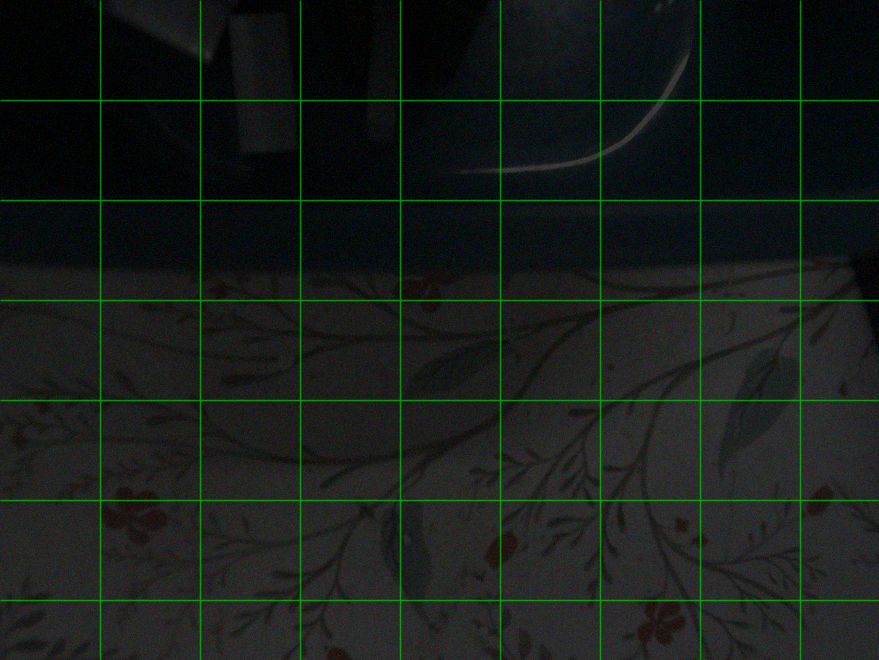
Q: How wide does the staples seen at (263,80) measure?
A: 1.3cm
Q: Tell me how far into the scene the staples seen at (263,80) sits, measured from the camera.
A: 9.1cm
